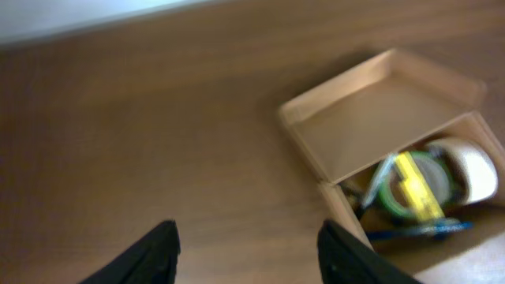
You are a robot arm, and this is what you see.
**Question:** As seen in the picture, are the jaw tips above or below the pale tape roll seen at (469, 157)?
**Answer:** below

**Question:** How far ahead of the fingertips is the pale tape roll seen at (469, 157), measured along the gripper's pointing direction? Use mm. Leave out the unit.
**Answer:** 202

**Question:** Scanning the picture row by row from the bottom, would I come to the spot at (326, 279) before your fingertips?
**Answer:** yes

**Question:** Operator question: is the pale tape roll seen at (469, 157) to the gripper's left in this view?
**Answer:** no

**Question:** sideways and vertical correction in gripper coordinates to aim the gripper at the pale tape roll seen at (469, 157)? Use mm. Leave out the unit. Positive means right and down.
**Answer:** 266, 81

